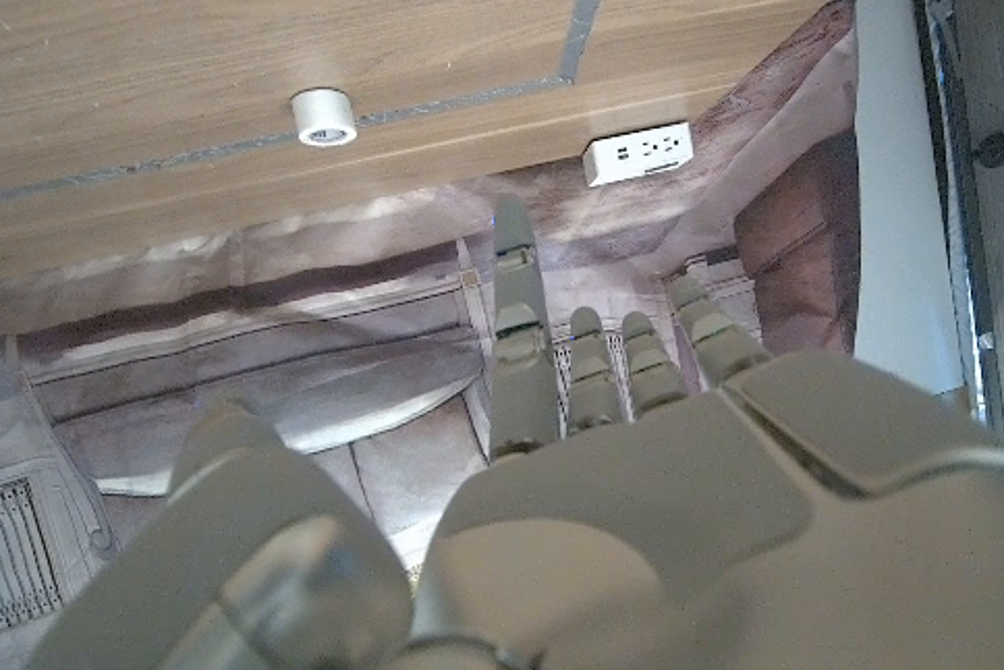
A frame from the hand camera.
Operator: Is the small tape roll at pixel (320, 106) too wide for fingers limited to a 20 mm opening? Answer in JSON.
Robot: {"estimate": true}
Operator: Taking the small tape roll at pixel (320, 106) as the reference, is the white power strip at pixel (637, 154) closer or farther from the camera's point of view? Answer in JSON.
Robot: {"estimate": "farther"}
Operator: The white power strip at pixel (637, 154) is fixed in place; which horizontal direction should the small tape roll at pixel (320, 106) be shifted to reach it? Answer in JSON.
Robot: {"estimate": "right"}
